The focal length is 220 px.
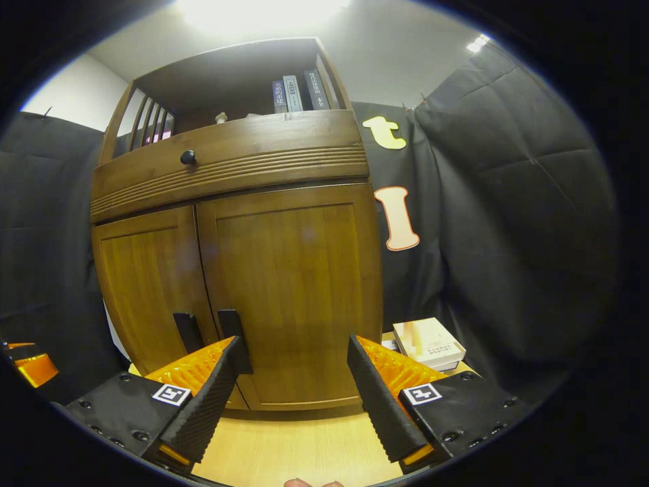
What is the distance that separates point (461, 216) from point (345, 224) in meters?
0.713

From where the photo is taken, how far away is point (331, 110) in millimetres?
300

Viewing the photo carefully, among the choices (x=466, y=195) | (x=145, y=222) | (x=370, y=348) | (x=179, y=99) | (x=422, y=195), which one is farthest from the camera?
(x=422, y=195)

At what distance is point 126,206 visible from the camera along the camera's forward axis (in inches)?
10.00

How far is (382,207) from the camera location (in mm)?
867

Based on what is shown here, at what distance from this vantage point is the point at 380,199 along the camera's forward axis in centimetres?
86.7

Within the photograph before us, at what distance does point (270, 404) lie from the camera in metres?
0.324

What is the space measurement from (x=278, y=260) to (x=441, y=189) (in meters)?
0.888

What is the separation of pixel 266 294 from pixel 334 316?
0.361 ft

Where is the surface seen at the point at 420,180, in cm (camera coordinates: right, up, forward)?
(45.7, 33.3, 91.3)

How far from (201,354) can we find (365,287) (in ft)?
0.814

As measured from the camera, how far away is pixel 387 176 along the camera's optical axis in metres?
0.898

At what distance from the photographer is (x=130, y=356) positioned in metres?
0.268

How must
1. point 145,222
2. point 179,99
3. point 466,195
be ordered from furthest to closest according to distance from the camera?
point 466,195 > point 179,99 > point 145,222

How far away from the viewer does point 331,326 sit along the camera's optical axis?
0.311m

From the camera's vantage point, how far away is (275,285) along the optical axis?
11.71 inches

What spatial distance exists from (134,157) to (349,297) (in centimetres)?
47.7

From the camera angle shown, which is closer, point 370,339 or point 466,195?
point 370,339

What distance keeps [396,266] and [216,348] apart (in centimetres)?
84.5

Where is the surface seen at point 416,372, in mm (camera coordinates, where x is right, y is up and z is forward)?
(52, -75, 88)

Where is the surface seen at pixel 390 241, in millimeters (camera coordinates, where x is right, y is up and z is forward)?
(271, 9, 861)

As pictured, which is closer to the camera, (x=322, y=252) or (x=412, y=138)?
(x=322, y=252)

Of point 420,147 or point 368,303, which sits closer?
point 368,303
